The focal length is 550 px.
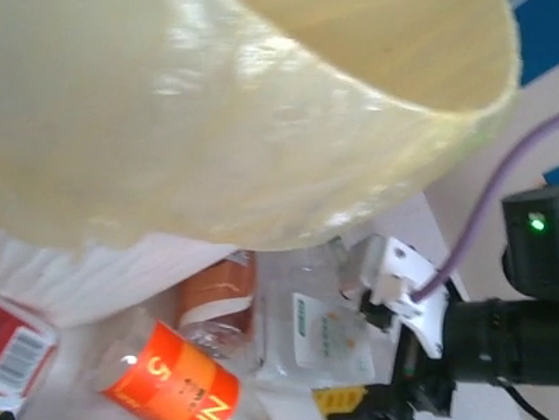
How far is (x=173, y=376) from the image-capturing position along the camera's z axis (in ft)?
1.098

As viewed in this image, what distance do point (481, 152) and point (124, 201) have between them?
675mm

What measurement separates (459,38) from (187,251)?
0.564ft

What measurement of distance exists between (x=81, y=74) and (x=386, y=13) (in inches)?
9.11

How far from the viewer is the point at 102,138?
0.147 m

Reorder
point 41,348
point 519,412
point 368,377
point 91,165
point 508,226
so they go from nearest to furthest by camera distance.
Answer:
point 91,165 < point 41,348 < point 508,226 < point 368,377 < point 519,412

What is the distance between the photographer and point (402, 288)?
0.334 meters

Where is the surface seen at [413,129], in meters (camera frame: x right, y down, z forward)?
(0.040, -0.024, 0.165)

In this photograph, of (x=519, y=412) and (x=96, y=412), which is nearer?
(x=96, y=412)

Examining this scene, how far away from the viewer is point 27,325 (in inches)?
11.45

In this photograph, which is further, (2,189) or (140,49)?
(2,189)

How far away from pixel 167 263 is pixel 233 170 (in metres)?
0.125

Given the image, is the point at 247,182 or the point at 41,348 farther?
the point at 41,348

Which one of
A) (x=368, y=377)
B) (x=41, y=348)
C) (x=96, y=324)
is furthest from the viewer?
(x=368, y=377)

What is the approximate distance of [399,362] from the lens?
0.359 m

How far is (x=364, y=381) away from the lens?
1.557 feet

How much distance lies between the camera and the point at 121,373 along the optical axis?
32.9 centimetres

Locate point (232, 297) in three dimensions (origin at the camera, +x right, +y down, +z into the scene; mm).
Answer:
(-34, 63, 388)

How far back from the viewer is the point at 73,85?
0.140 metres

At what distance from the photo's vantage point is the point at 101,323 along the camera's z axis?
378 millimetres

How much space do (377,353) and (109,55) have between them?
46.5 centimetres

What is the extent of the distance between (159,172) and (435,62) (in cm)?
18.8

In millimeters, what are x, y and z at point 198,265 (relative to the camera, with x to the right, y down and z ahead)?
(-43, 30, 292)
